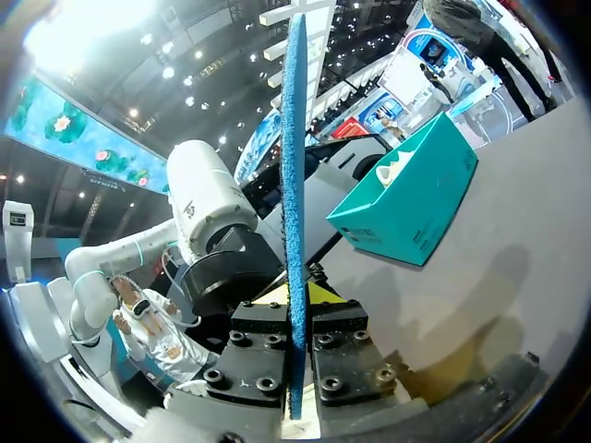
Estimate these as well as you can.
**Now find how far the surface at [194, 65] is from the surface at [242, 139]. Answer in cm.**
343.4 centimetres

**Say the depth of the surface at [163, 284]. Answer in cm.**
244.7 centimetres

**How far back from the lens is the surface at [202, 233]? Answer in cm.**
20.4 centimetres

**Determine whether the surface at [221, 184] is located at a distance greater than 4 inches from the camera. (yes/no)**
yes

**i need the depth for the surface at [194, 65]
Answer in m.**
3.544 metres

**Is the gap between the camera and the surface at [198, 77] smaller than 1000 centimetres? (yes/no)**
yes

